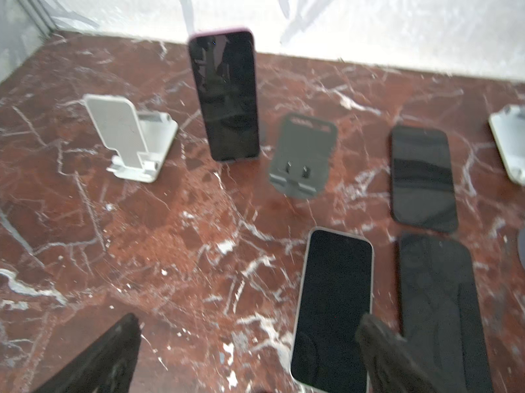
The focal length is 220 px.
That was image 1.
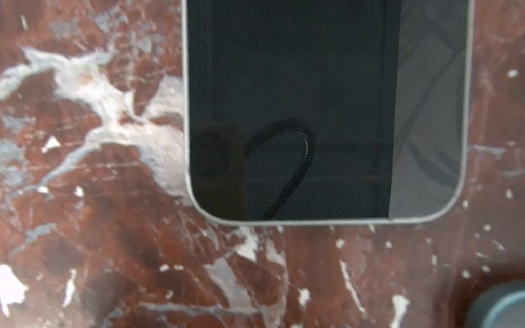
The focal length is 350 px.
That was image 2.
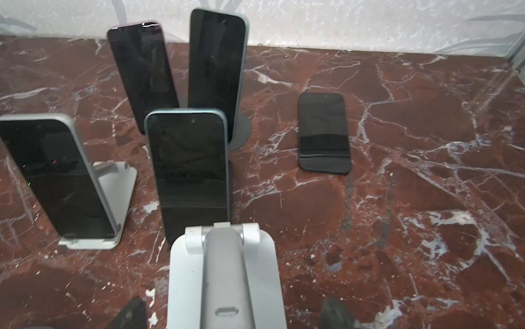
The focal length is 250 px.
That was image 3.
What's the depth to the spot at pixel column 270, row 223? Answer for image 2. Estimated at 9.2 centimeters.
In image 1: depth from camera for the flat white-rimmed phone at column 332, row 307 Roughly 23.8 centimeters.
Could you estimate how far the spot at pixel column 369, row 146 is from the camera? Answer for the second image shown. 9.6 centimeters.
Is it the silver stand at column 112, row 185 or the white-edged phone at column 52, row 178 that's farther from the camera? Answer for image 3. I'd go with the silver stand.
